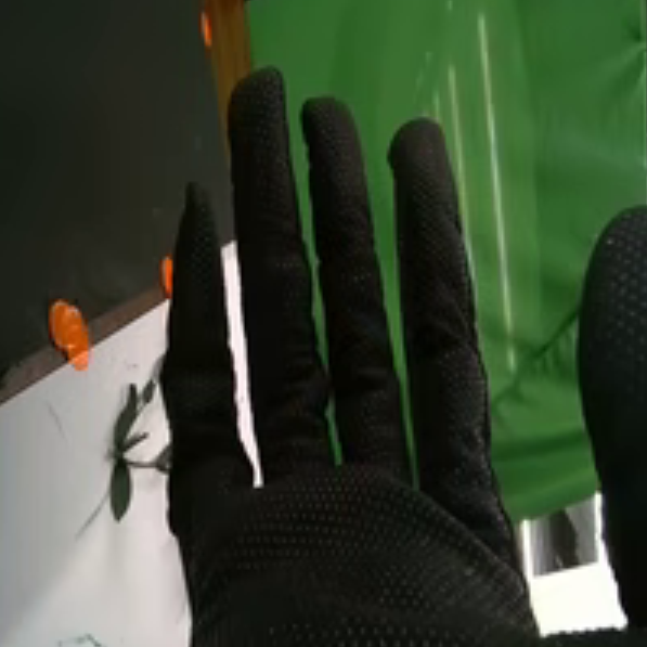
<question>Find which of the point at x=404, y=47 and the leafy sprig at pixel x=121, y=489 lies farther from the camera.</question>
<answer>the point at x=404, y=47</answer>
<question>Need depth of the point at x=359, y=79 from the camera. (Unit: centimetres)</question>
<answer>~127.9 centimetres</answer>
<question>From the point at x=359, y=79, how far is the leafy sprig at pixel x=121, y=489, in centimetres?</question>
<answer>~122.6 centimetres</answer>
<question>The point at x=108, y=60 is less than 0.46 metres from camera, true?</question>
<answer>yes</answer>
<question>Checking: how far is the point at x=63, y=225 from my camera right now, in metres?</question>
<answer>~0.181 metres</answer>
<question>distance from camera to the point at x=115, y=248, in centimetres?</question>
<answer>~21.1 centimetres</answer>
